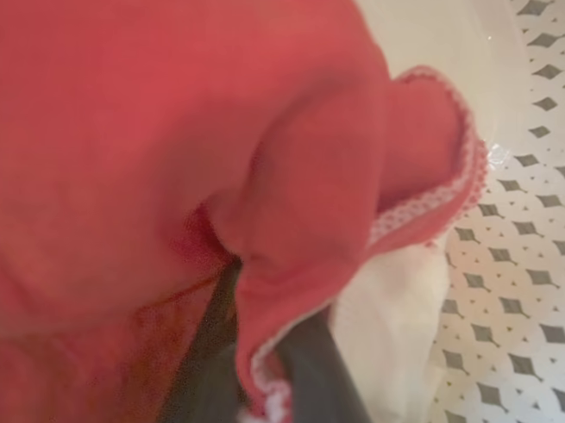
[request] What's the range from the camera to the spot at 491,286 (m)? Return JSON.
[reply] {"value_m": 0.147}
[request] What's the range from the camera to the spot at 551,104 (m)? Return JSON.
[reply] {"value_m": 0.135}
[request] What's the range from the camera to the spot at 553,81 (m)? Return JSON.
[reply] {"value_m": 0.131}
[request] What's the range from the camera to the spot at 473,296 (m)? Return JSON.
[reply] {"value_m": 0.149}
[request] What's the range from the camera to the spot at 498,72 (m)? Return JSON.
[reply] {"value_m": 0.143}
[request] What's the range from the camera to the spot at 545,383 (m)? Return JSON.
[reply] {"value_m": 0.119}
